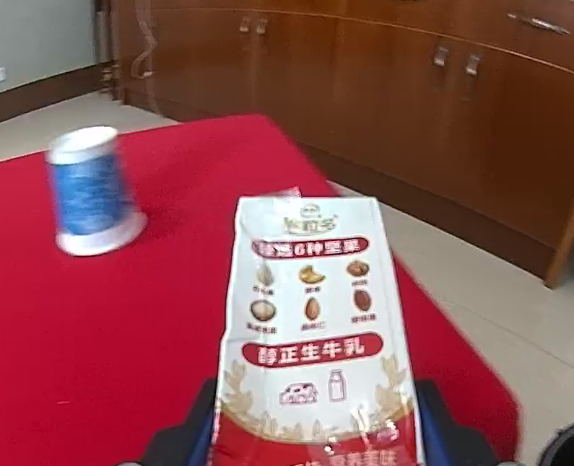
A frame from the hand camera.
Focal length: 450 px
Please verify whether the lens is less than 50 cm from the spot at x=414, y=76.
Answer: No.
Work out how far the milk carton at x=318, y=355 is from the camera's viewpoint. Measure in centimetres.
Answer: 11.0 cm.
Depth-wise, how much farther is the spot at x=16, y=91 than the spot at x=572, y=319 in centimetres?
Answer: 133.3 cm.
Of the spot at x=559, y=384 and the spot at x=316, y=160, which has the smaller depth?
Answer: The spot at x=559, y=384.
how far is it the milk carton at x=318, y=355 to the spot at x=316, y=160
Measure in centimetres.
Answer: 139.3 cm.
